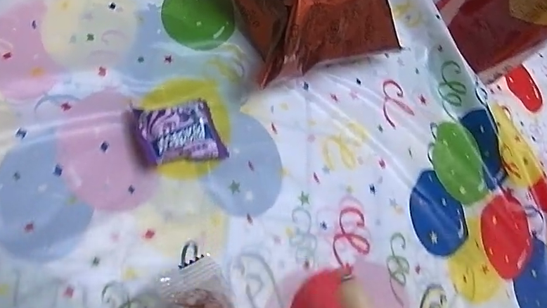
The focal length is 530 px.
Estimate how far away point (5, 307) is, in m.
0.18
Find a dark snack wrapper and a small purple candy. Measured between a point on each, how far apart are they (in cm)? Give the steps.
Dark snack wrapper: pixel (312, 2), depth ≈ 21.2 cm
Small purple candy: pixel (176, 132), depth ≈ 21.1 cm
Gap across the image ≈ 8.2 cm
Depth gap = 21.2 - 21.1 = 0.1 cm
Distance = √(gap across the image² + depth gap²) = √(8.2² + 0.1²) = 8.2 cm
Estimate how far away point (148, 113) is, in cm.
21.1
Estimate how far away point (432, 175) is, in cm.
26.6
